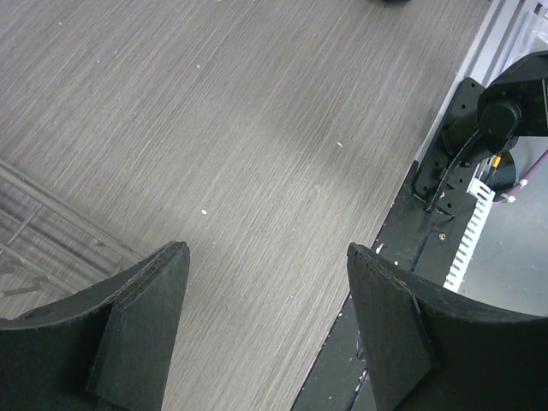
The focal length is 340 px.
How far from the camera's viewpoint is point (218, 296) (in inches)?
14.05

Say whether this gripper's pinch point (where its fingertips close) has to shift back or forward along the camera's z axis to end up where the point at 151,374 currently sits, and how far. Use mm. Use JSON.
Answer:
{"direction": "back", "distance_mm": 47}

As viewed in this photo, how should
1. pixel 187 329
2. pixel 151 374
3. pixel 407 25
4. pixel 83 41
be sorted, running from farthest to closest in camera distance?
pixel 407 25 > pixel 83 41 > pixel 187 329 > pixel 151 374

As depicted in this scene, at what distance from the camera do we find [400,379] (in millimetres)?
89

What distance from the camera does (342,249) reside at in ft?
1.30

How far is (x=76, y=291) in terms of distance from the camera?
324 millimetres

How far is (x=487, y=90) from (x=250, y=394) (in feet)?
1.32

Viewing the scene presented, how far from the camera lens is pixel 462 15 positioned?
1.648ft

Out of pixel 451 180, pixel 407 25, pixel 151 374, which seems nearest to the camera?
pixel 151 374

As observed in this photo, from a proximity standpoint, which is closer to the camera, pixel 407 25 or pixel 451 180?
pixel 451 180

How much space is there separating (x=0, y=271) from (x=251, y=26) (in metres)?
0.38

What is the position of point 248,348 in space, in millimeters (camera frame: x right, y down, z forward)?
(-28, 149, 355)

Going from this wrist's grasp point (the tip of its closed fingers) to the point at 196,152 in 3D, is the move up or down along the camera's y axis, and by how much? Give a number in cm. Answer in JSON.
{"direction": "up", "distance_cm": 7.9}

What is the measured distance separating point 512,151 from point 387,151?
207 mm

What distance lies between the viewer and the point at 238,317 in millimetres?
358

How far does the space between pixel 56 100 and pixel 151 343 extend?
0.35 metres

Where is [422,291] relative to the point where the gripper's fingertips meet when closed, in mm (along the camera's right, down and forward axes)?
(42, 4, -61)

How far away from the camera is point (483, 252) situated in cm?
44.3

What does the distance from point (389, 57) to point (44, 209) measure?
45.6 cm

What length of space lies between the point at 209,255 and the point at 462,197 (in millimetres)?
333

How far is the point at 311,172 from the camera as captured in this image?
0.40 meters

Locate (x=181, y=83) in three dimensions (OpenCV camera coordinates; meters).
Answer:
(-0.108, -0.142, 0.385)

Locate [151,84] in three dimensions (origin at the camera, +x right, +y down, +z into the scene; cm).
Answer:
(-13.9, -13.8, 37.6)

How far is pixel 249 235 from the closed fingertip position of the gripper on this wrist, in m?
0.23

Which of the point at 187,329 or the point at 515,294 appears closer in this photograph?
the point at 187,329

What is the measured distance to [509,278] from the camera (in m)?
0.45

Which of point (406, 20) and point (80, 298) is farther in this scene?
point (406, 20)
